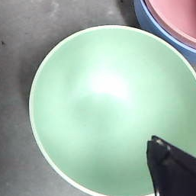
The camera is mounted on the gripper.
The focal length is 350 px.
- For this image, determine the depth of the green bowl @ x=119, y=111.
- It's roughly 37 cm from the lens.
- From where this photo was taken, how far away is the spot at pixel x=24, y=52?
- Roughly 38 cm from the viewpoint.
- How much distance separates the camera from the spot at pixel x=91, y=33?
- The camera is 32 cm from the spot at pixel x=91, y=33.
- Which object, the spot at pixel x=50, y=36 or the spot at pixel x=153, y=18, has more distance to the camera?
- The spot at pixel x=50, y=36 lies farther out.
